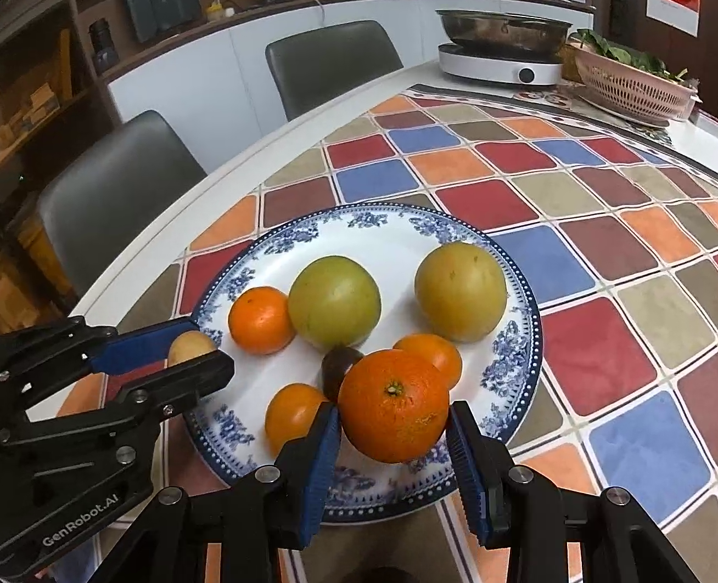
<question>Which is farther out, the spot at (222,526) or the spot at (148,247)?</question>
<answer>spot at (148,247)</answer>
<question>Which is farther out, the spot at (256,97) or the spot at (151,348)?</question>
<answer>spot at (256,97)</answer>
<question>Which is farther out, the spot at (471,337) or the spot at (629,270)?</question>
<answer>spot at (629,270)</answer>
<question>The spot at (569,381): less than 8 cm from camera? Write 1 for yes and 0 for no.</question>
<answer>0</answer>
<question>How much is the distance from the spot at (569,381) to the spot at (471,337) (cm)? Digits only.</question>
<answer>6.2</answer>
